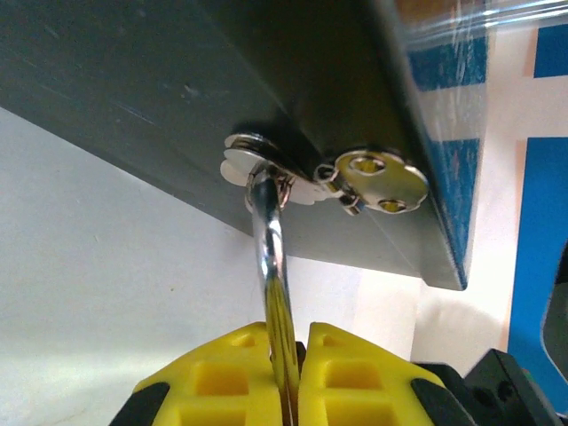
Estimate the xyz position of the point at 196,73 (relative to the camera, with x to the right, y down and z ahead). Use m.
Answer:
(-0.013, -0.021, 0.052)

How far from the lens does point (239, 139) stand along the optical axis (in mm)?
68

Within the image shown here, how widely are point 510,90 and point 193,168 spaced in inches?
27.96

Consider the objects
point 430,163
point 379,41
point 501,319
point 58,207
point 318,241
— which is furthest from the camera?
point 501,319

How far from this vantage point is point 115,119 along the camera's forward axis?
7.3cm

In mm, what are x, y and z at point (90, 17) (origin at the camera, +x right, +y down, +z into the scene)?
(-25, -25, 45)

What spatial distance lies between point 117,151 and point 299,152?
0.050m

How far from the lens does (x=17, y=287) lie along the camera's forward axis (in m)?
0.081

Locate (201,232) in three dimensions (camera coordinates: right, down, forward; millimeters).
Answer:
(-31, 8, 130)

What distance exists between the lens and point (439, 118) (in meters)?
0.068

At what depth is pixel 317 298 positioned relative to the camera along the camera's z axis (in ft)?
0.728

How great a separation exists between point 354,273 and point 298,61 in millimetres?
247

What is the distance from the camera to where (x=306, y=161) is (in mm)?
70

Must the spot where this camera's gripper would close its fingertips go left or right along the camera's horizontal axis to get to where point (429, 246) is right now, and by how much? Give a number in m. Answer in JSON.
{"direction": "right", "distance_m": 0.045}

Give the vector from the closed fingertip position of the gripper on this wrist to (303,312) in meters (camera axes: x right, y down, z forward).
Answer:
(0.009, 0.026, 0.113)

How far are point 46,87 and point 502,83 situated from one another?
74.4cm

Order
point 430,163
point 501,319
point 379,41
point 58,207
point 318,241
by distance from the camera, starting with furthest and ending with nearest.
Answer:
point 501,319, point 318,241, point 58,207, point 430,163, point 379,41

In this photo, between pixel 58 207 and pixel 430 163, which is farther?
pixel 58 207

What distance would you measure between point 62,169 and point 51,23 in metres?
0.048

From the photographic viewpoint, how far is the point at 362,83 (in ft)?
0.154

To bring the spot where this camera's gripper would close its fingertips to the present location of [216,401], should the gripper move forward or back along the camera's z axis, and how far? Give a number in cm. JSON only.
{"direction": "back", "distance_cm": 3.5}

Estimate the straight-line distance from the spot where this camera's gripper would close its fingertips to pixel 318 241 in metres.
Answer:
0.056

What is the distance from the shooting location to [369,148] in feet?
0.200

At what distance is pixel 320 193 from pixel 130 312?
7.1 cm

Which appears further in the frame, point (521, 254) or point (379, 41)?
point (521, 254)

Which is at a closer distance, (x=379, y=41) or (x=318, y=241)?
(x=379, y=41)

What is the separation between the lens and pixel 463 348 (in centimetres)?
55.9
